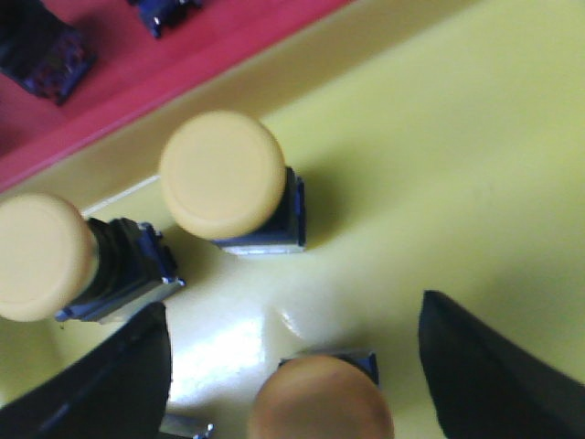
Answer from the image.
<question>Is the yellow button at 222,162's width under 2cm?
A: Yes B: No</question>
<answer>B</answer>
<question>What is the distance between the camera and the yellow button at 222,162?
A: 6.5cm B: 9.3cm C: 13.4cm D: 19.1cm</question>
<answer>C</answer>
<question>How much distance separates the camera from the yellow tray at 427,119?
A: 20.8cm B: 9.5cm C: 2.0cm D: 4.3cm</question>
<answer>A</answer>
<question>Between the yellow button at 222,162 and the red tray at 141,70, how far is it?
A: 8.0cm B: 12.6cm</question>
<answer>B</answer>
